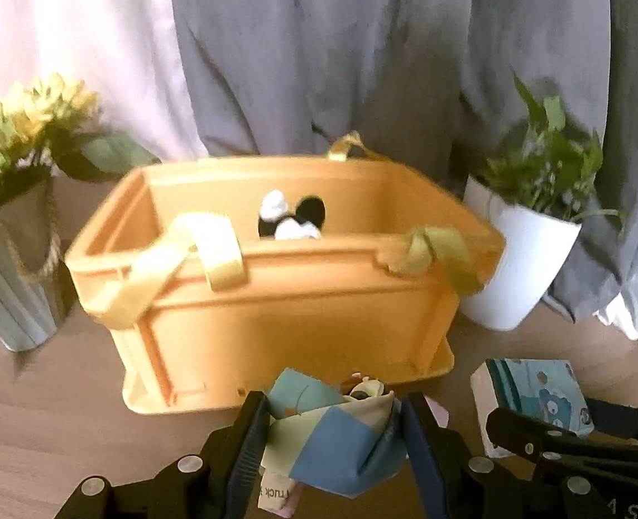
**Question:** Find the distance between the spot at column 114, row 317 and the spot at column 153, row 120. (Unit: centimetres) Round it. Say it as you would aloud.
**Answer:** Twenty-six centimetres.

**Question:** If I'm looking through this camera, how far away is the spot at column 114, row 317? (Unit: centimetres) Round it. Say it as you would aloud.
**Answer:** Seventeen centimetres.

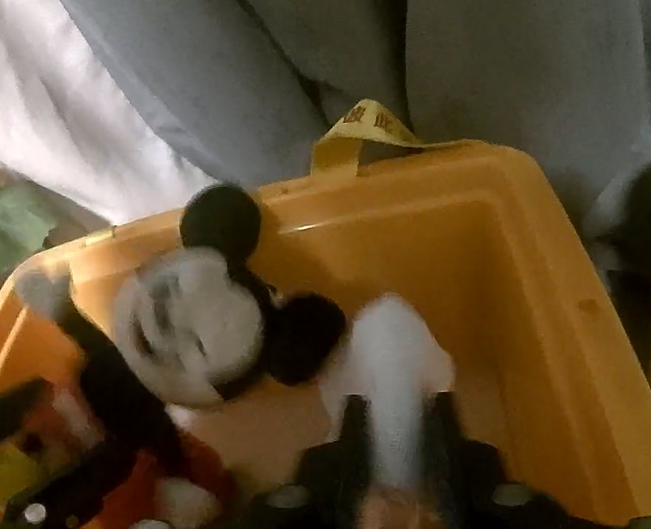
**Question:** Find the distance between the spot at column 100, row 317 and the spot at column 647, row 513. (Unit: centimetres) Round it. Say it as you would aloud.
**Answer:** Twenty-six centimetres.

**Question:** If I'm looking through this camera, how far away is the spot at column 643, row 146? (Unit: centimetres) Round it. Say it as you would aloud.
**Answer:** Twenty-one centimetres.

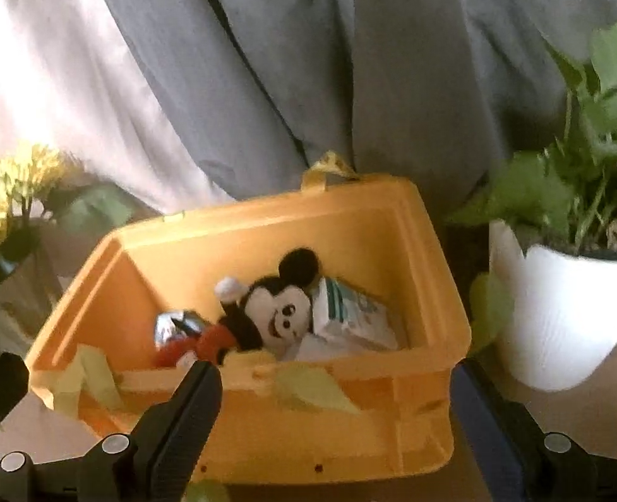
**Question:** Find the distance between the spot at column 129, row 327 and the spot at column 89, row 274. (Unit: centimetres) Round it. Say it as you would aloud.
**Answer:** Six centimetres.

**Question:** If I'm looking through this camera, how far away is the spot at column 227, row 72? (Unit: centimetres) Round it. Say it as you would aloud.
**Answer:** Twenty-nine centimetres.

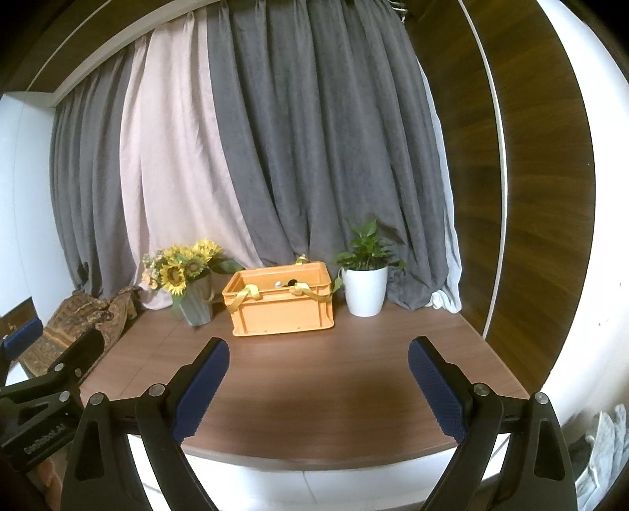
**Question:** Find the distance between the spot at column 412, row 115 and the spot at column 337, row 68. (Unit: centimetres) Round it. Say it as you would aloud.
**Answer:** Twenty-eight centimetres.

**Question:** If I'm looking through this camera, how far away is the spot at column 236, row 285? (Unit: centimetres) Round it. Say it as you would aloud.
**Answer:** Sixty-seven centimetres.

